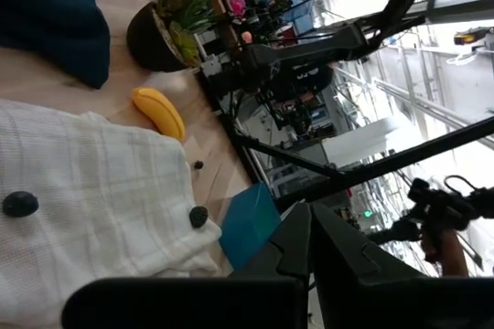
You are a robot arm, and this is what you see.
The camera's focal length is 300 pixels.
How far across, left or right, is the small dark berry located at <20, 202> from the jaws?
A: right by 160 mm
B: left by 160 mm
B
Determine the axial distance between the fingertips and the small dark berry located at <20, 202>.
A: 51 mm
B: 30 mm
C: 88 mm
D: 151 mm
A
